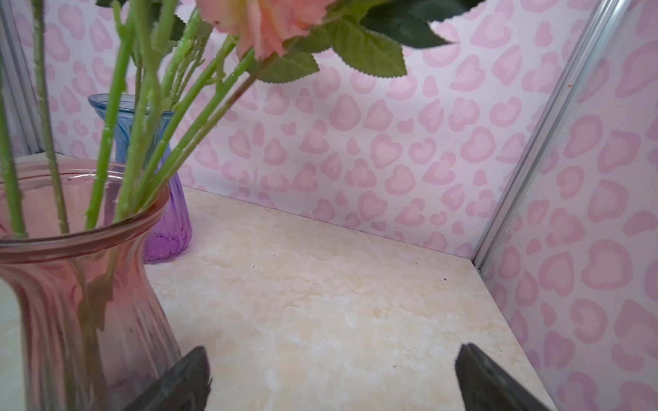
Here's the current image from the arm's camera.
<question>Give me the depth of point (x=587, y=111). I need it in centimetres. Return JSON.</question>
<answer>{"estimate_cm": 45.2}</answer>
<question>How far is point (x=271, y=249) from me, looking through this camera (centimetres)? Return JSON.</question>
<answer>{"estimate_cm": 49.5}</answer>
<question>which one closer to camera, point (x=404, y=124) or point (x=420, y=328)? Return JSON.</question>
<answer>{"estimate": "point (x=420, y=328)"}</answer>
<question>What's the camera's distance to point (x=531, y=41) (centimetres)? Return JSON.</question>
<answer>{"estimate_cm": 48.2}</answer>
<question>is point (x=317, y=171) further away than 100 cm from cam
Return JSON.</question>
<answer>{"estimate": false}</answer>
